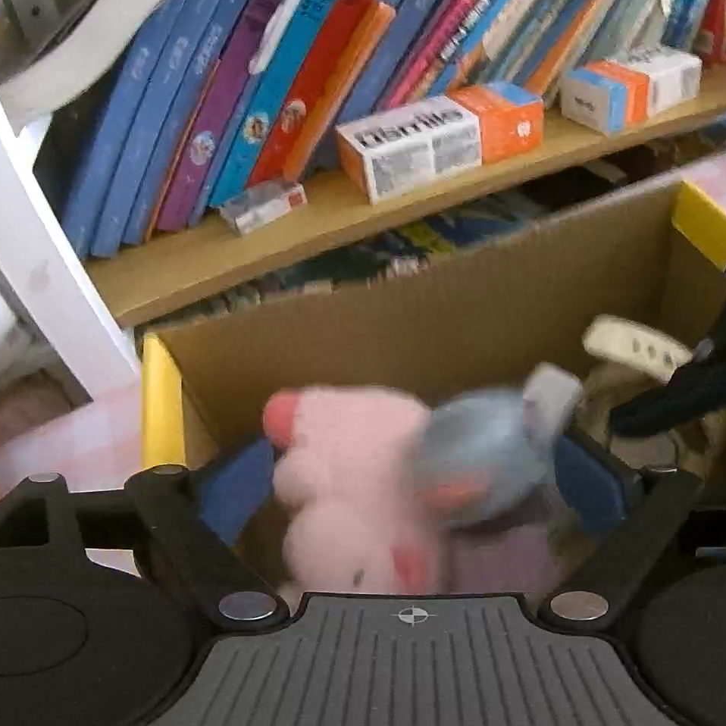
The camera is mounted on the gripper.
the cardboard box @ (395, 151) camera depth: 36.3 centimetres.
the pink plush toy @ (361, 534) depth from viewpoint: 17.1 centimetres.
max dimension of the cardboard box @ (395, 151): 10.0 centimetres.
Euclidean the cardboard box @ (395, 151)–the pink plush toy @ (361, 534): 26.0 centimetres.
